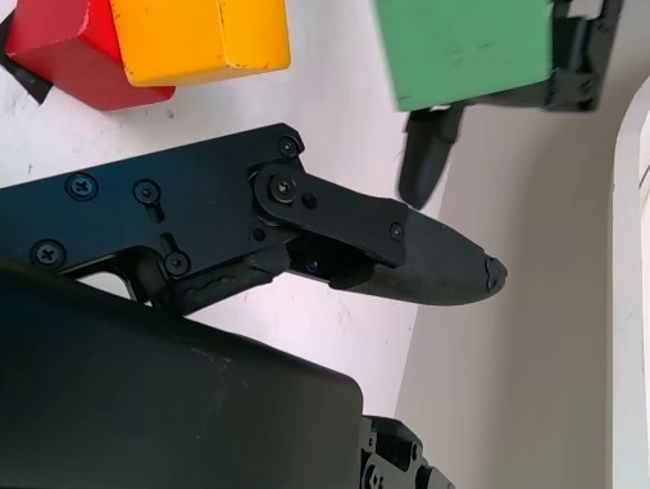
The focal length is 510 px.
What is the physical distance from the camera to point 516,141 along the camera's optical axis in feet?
3.486

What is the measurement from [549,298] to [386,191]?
0.412 meters

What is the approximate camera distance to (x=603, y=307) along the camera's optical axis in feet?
2.702

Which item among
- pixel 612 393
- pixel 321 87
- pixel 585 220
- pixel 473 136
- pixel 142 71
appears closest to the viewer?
pixel 142 71

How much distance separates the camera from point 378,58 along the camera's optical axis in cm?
58.5

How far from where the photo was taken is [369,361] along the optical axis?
629 millimetres

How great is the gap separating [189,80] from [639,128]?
2.837ft

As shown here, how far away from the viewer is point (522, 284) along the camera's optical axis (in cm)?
89.0

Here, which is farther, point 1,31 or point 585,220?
point 585,220

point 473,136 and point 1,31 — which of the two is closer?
point 1,31

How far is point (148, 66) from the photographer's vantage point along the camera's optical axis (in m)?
0.190

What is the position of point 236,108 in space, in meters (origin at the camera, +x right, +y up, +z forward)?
(-0.062, 0.094, 0.351)

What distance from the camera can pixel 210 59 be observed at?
0.584ft

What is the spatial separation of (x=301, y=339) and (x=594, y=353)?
560 millimetres

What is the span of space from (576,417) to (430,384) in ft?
0.730

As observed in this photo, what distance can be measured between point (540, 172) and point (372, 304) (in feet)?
1.882

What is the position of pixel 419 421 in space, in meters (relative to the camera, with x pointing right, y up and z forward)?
(0.154, -0.288, 0.814)

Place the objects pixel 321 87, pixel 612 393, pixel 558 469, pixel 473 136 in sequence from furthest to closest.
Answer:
1. pixel 473 136
2. pixel 558 469
3. pixel 612 393
4. pixel 321 87

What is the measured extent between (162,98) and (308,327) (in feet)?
0.958

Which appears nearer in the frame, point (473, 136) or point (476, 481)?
point (476, 481)

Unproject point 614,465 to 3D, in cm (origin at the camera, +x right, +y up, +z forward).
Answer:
(32.3, -24.6, 55.5)

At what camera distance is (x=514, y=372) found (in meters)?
0.812

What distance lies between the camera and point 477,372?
830 millimetres
